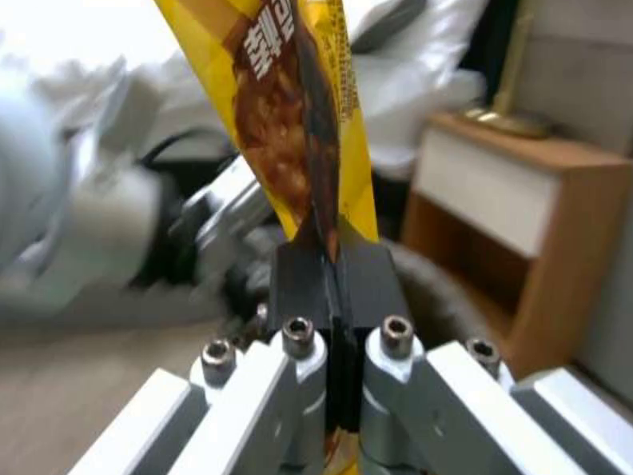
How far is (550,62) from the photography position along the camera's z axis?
1.11 metres

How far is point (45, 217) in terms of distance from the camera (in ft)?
0.73

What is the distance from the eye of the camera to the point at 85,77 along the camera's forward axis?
647 mm

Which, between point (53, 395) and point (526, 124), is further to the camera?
point (526, 124)

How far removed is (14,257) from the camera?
222mm

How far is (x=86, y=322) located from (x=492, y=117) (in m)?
1.03

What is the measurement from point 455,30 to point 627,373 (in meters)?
0.80

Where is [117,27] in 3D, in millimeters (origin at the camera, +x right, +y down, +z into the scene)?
(-347, -275, 662)

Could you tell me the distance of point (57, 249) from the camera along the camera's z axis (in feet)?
0.76

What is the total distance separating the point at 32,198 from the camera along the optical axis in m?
0.22

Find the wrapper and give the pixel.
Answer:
(285, 91)

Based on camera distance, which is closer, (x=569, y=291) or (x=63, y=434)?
(x=63, y=434)

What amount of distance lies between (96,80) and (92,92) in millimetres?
18

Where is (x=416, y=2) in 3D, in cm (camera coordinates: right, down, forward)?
(27.1, -48.4, 109.3)

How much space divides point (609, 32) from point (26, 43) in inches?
49.34

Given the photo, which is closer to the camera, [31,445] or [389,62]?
[31,445]

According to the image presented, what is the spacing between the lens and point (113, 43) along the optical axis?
65.3 centimetres

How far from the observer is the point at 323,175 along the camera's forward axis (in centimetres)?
12.0
